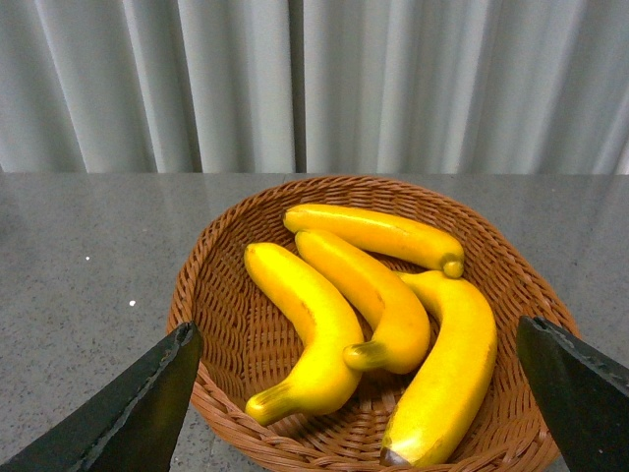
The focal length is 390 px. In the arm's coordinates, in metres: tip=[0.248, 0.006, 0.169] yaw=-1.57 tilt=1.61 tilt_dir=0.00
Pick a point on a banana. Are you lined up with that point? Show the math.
Banana: pixel (403, 238)
Going straight down, the gripper lands: below the picture
Gap right in the picture ≈ 0.072 m
Gap up in the picture ≈ 0.244 m
Picture right, in the arm's axes = (cos(yaw), sin(yaw)) = (cos(-1.57), sin(-1.57)) = (0.001, -1.000)
Picture up, in the arm's axes = (-sin(yaw), cos(yaw)) = (1.000, 0.001)
Move = gap right · picture right + gap up · picture up = 0.072 · (0.001, -1.000) + 0.244 · (1.000, 0.001) = (0.244, -0.072) m
Goal = tip + move = (0.248, 0.006) + (0.244, -0.072) = (0.492, -0.066) m
Length of the move = √(0.244² + (-0.072)²) = 0.254 m
Lined up (within 0.02 m)? 0.254 ≥ 0.02, so no
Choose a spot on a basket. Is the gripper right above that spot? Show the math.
Basket: pixel (252, 346)
Going straight down, the gripper lands: below the picture
Gap right in the picture ≈ -0.058 m
Gap up in the picture ≈ 0.145 m
Picture right, in the arm's axes = (cos(yaw), sin(yaw)) = (cos(-1.57), sin(-1.57)) = (0.001, -1.000)
Picture up, in the arm's axes = (-sin(yaw), cos(yaw)) = (1.000, 0.001)
Move = gap right · picture right + gap up · picture up = -0.058 · (0.001, -1.000) + 0.145 · (1.000, 0.001) = (0.145, 0.058) m
Goal = tip + move = (0.248, 0.006) + (0.145, 0.058) = (0.393, 0.064) m
Length of the move = √(0.145² + 0.058²) = 0.156 m
Lined up (within 0.02 m)? 0.156 ≥ 0.02, so no
